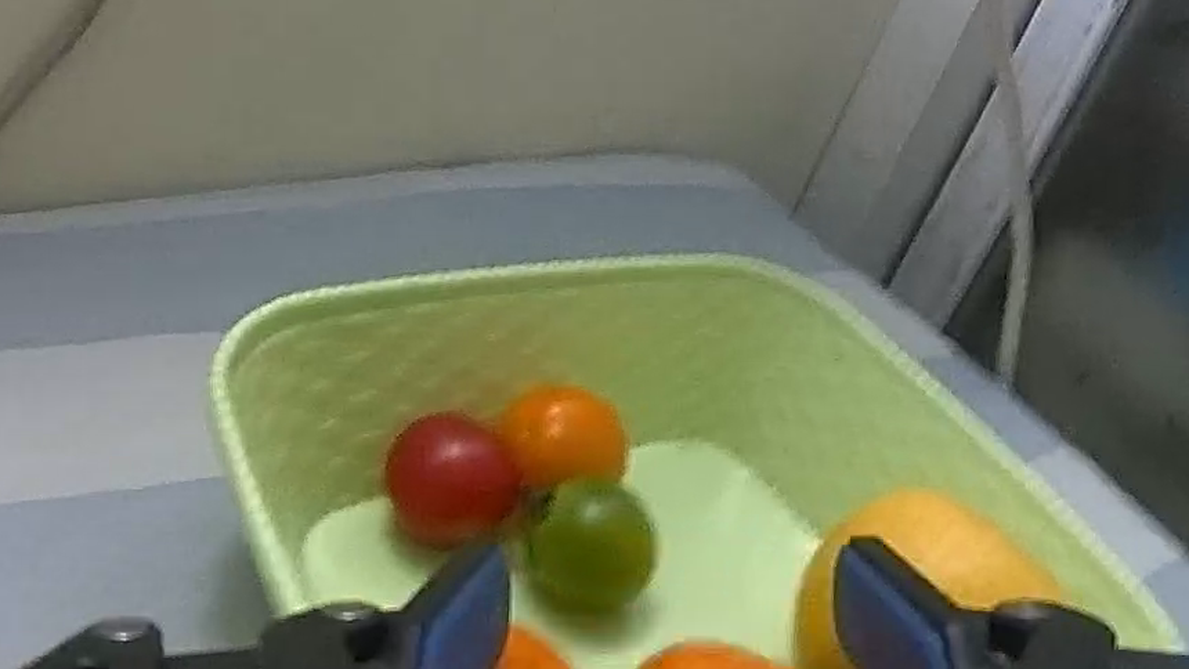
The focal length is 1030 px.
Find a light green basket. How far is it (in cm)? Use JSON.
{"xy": [523, 288], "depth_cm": 24.1}
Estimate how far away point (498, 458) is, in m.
0.220
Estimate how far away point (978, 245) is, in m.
0.523
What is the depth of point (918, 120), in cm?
50.7
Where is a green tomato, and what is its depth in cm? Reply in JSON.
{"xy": [591, 546], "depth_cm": 21.3}
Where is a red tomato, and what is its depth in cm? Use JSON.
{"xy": [448, 478], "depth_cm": 21.5}
